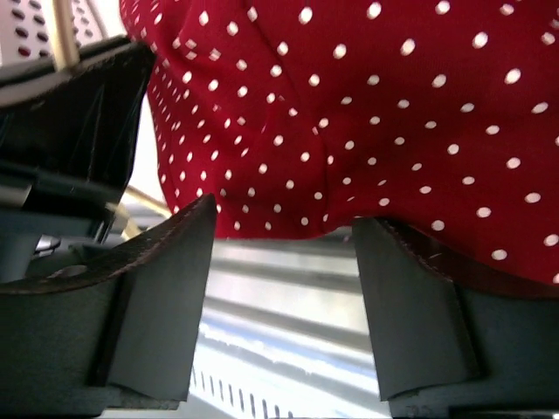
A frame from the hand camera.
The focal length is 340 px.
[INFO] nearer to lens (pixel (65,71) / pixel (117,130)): pixel (65,71)
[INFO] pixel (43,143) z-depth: 5.7in
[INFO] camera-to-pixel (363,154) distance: 5.1in
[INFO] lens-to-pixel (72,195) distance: 6.3in
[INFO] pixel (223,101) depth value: 5.9in
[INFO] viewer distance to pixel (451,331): 2.7in
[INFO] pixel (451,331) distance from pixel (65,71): 7.0in
